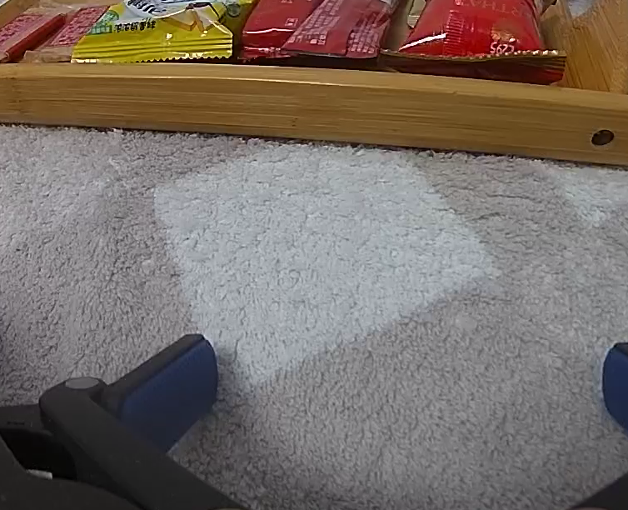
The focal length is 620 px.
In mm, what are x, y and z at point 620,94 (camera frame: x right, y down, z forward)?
(101, -53, 183)

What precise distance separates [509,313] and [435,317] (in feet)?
0.07

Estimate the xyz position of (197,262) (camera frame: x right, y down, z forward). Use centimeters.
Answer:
(-3.5, 0.3, 18.6)

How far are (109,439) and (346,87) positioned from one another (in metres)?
0.15

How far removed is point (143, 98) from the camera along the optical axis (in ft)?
0.72

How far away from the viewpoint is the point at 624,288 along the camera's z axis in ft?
0.54

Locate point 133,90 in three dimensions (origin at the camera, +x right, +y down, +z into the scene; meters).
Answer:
(-0.068, -0.059, 0.218)

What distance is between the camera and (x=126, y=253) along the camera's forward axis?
0.626ft

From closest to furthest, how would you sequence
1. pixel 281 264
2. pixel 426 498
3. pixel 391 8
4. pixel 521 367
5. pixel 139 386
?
1. pixel 139 386
2. pixel 426 498
3. pixel 521 367
4. pixel 281 264
5. pixel 391 8

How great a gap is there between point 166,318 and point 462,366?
0.270ft

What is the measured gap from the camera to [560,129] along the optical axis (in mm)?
191

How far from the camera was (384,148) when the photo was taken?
0.21 metres

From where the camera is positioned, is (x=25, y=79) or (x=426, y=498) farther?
(x=25, y=79)

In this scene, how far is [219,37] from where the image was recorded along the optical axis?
0.23m

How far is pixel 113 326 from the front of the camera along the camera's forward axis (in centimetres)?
17.2

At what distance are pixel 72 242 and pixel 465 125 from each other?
0.449 feet

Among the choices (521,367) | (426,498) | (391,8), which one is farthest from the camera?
(391,8)

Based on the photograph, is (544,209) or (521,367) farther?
(544,209)

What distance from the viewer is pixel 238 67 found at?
0.683ft

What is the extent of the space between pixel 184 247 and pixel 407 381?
8.2 cm

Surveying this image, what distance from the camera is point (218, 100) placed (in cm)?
21.3

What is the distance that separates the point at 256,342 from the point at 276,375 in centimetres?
1.2

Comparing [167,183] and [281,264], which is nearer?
[281,264]
